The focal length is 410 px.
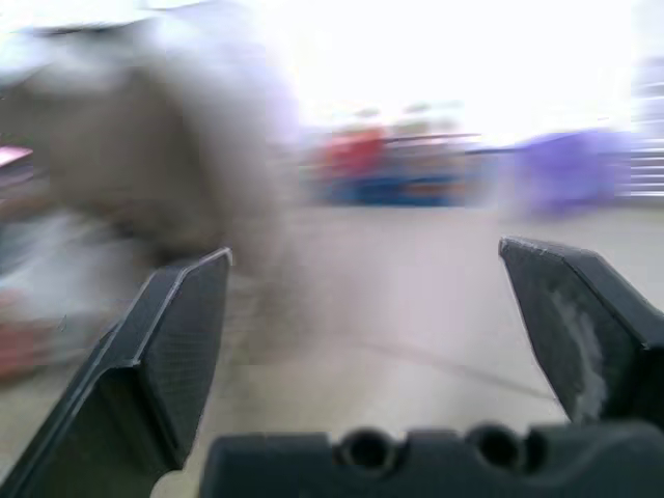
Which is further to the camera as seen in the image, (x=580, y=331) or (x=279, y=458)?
(x=580, y=331)

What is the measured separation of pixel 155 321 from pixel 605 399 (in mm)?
73

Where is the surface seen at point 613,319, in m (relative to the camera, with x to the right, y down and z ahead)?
(0.043, 0.011, 0.062)

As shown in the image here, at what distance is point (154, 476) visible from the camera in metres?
0.066

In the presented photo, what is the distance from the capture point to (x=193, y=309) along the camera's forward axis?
7.7cm

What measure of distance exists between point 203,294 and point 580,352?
72mm

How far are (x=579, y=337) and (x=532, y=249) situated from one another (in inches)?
0.93

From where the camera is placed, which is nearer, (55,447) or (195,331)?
(55,447)

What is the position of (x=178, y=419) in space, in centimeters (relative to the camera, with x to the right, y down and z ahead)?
(-2.6, 2.9, 6.7)

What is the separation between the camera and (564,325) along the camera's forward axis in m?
0.074

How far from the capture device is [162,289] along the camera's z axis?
0.072 meters

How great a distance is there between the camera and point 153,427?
2.51 inches

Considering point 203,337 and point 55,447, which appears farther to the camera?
point 203,337

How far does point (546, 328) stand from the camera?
0.082 metres

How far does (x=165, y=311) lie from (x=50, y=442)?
0.077 ft

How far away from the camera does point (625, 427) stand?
4.9 centimetres

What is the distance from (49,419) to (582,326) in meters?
0.083

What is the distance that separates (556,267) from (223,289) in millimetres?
73

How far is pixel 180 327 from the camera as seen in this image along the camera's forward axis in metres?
0.071

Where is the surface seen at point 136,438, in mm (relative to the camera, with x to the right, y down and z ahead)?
(-31, 30, 62)

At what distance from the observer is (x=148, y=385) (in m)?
0.060
